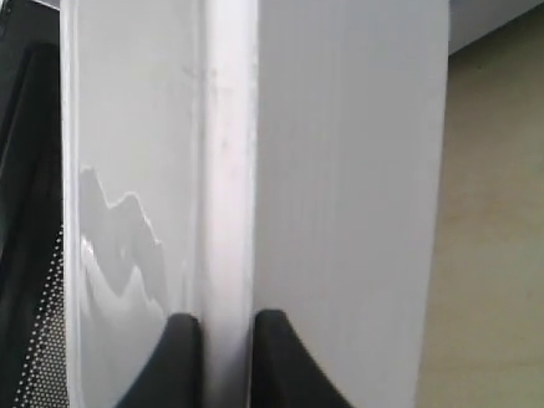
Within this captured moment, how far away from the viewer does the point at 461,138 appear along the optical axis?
369 mm

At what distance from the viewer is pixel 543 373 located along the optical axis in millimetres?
282

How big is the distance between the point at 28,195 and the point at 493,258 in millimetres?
244

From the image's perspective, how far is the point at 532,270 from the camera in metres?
0.302

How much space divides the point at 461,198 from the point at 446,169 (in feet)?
0.080

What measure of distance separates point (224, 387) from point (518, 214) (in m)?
0.251

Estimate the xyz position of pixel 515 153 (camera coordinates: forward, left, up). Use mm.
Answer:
(330, -126, 26)

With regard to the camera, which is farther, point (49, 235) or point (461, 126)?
point (461, 126)

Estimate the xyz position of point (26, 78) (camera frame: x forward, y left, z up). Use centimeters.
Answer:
(33.1, 13.5, 6.9)

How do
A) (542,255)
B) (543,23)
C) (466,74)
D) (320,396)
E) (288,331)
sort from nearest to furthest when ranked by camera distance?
1. (320,396)
2. (288,331)
3. (542,255)
4. (543,23)
5. (466,74)

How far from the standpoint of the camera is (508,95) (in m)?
0.346

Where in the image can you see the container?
[329,171]

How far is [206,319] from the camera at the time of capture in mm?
108

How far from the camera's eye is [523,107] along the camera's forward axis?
33.4cm

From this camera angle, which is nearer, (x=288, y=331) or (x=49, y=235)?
(x=288, y=331)

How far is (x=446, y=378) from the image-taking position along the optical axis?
32.9 centimetres

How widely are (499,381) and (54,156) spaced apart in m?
0.254

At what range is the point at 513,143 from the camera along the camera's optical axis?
333 mm
